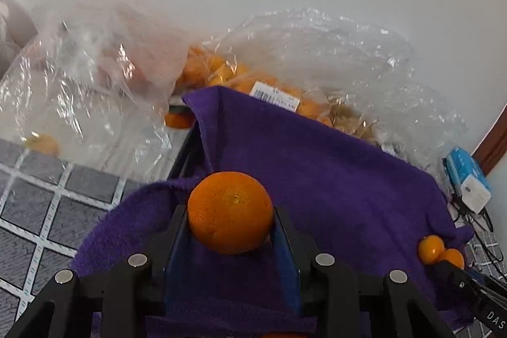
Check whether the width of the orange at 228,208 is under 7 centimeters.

Yep.

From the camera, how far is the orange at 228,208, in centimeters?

About 10.4 centimeters.

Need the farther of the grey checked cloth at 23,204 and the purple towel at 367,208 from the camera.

The purple towel.

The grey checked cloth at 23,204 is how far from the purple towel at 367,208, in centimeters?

About 30.9 centimeters.

